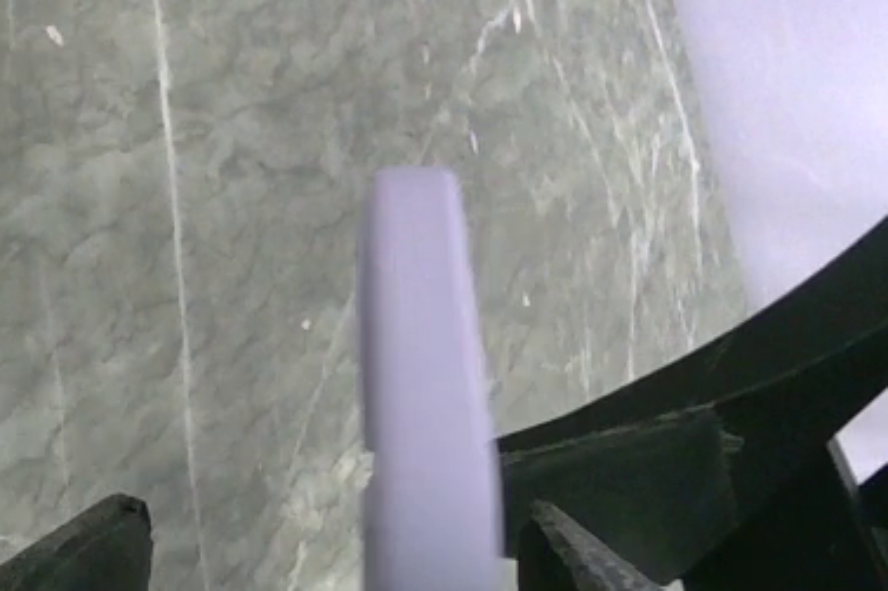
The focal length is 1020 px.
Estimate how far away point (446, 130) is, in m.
0.382
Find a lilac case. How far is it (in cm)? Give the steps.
Position in the image: (434, 568)
Edges: (367, 545), (501, 543)
Size in pixels = √((501 - 367)² + (545 - 543)²) = 134 px
True size ≈ 1.5 cm
Distance = focal length · true size / size in pixels = 1020 · 1.5 / 134 = 11.4 cm
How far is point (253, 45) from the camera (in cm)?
30.5
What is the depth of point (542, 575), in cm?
12.4
